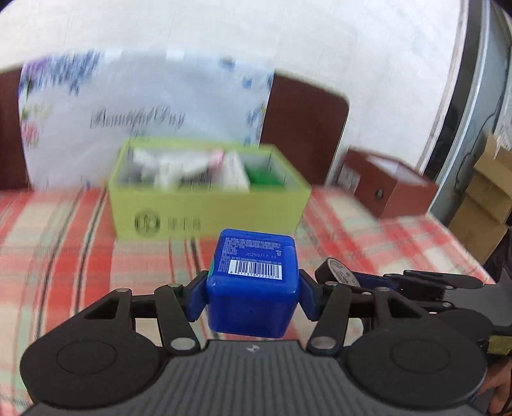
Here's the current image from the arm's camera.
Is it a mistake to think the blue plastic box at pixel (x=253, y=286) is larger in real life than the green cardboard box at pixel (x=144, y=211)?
yes

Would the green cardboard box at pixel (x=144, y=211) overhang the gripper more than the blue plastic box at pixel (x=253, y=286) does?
yes

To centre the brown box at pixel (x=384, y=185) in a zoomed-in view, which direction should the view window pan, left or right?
right

